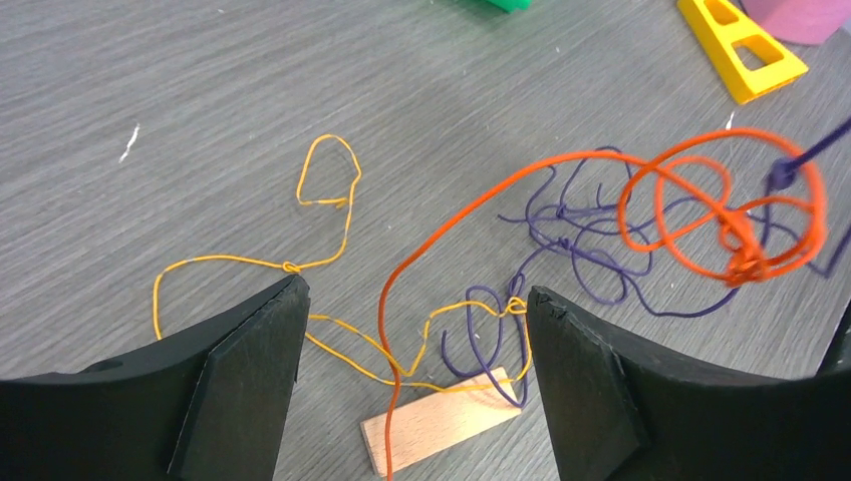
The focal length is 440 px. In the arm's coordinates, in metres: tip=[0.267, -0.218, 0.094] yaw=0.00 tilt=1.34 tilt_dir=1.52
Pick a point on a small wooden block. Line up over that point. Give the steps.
Small wooden block: at (445, 418)
Spot straight below the gripper: (382, 347)
Gap right in the image ≈ 0.029 m
Gap up in the image ≈ -0.034 m
Image right, in the arm's axes = (cos(yaw), sin(yaw)) = (cos(0.00), sin(0.00)) = (1.000, 0.000)
Image up, in the arm's axes = (-sin(yaw), cos(yaw)) = (0.000, 1.000)
Move = gap right · image right + gap up · image up = 0.029 · (1.000, 0.000) + (-0.034) · (0.000, 1.000) = (0.029, -0.034) m
Target = tip + move = (0.267, -0.218) + (0.029, -0.034) = (0.296, -0.252) m
Distance to move = √(0.029² + (-0.034)²) = 0.045 m
Lined up before moving (within 0.02 m)? 0.045 ≥ 0.02, so no
